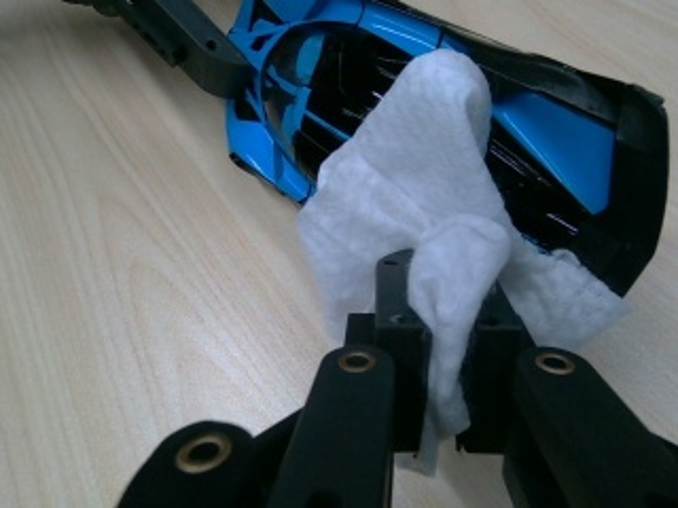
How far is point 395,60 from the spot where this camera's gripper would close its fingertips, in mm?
56

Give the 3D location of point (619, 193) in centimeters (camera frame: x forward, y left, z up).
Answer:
(8.2, -5.3, 1.1)

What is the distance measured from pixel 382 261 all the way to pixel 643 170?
0.05 m

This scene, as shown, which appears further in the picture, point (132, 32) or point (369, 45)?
point (132, 32)

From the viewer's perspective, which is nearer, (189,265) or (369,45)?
(369,45)

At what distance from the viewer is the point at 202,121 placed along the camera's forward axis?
0.20 metres

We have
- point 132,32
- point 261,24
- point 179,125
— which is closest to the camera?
point 261,24

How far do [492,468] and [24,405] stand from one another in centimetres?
14.3

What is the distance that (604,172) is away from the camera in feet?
0.28

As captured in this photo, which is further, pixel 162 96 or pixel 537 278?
pixel 162 96

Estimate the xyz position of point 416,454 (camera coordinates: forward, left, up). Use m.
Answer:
(0.078, -0.013, -0.034)

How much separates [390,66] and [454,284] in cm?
6.9

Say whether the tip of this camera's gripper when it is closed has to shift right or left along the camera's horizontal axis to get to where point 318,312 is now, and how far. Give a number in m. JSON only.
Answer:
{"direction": "left", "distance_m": 0.026}

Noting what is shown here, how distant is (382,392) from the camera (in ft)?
0.20

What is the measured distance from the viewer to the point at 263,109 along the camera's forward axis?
160mm

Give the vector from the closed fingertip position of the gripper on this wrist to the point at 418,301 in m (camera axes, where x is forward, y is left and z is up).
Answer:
(-0.032, 0.006, -0.002)

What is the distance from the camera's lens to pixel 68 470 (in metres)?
0.14

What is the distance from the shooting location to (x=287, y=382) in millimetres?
137

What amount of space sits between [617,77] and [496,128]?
4.37 inches

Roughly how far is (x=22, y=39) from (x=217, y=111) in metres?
0.15

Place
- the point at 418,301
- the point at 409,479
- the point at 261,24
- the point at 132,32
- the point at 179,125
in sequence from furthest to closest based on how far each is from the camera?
the point at 132,32 → the point at 179,125 → the point at 261,24 → the point at 409,479 → the point at 418,301

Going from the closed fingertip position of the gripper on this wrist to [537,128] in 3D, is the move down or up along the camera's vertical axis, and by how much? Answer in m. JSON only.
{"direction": "up", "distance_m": 0.032}

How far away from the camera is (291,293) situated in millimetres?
151

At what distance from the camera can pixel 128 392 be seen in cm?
14.7

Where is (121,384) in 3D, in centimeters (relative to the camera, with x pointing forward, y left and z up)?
(14.9, 6.7, -4.0)

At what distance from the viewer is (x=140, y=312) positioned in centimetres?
16.1

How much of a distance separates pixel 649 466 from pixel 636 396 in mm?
81
